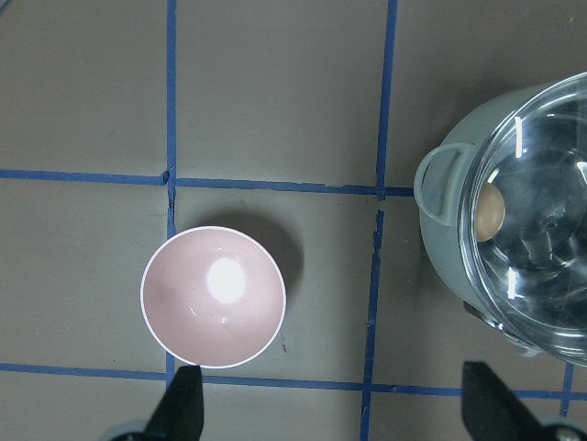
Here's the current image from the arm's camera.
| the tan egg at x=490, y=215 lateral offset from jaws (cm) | 17.1 right |
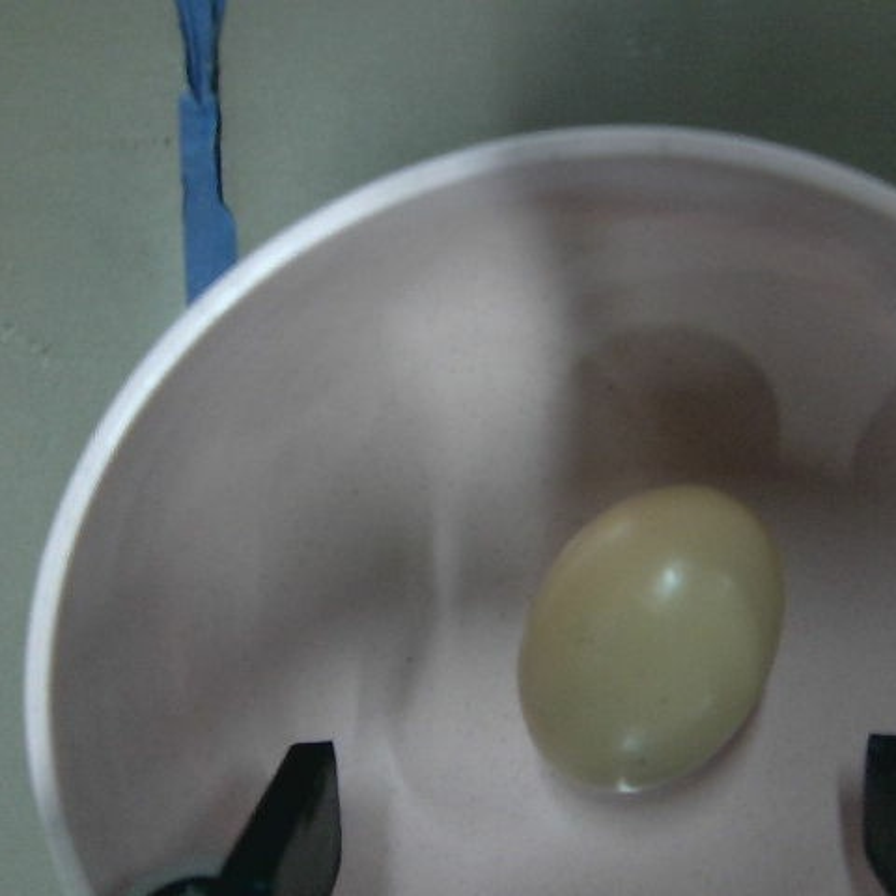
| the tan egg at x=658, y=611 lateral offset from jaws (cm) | 1.0 right |
